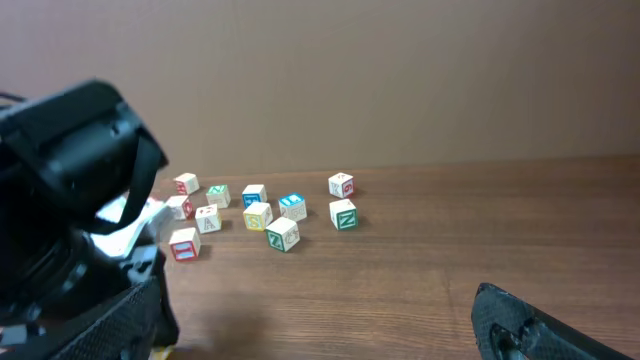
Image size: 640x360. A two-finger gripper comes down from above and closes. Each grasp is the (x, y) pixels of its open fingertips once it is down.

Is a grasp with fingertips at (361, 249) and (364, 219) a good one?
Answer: No

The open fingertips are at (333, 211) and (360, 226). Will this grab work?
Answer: Yes

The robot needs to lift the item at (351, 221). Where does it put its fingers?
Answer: [[324, 213], [366, 226]]

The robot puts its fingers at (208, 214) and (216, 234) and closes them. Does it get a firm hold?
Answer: Yes

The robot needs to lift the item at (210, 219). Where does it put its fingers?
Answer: [[192, 228], [228, 221]]

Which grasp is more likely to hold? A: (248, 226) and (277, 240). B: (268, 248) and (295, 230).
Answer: B

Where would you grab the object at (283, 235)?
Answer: [[260, 244], [306, 234]]

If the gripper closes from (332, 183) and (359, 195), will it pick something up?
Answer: Yes

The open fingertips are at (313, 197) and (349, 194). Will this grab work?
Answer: No

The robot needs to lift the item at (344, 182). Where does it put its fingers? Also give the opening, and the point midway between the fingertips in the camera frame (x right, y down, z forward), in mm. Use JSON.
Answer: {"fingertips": [[324, 192], [359, 189]], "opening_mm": 59, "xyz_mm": [41, 19, 540]}

